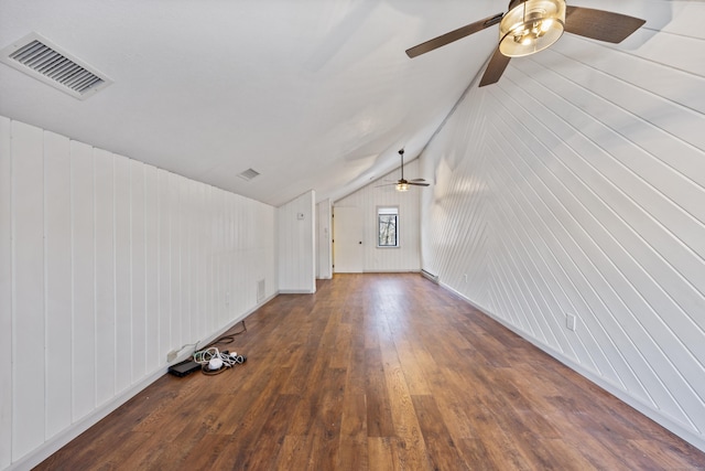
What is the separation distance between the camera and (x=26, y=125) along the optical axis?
1.36 meters

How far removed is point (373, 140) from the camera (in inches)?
159

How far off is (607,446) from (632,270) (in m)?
1.08

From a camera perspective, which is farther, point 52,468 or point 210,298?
point 210,298

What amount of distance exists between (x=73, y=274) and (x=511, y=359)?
11.0 feet

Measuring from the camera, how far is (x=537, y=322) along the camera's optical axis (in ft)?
9.45

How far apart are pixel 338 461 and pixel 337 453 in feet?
0.18

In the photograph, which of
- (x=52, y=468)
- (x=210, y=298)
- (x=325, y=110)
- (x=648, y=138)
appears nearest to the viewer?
(x=52, y=468)

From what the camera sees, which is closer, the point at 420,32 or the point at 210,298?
the point at 420,32

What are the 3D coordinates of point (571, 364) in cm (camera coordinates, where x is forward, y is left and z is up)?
(243, -188, -111)

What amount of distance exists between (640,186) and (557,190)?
70cm

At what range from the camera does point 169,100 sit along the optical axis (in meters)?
1.57

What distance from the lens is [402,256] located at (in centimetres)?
847

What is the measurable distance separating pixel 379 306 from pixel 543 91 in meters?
3.49

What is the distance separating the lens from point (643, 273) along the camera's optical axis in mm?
1800

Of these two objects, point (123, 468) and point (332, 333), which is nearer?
point (123, 468)

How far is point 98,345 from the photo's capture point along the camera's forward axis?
173 cm

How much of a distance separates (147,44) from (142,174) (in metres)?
1.20

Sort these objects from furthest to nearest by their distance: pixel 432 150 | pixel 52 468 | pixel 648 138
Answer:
pixel 432 150
pixel 648 138
pixel 52 468

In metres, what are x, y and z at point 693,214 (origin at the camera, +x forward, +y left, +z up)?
(1.53, -1.85, 0.11)

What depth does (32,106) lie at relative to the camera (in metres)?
1.26

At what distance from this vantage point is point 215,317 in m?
3.17

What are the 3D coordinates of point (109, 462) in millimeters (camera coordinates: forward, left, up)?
(1448, 1245, -1163)
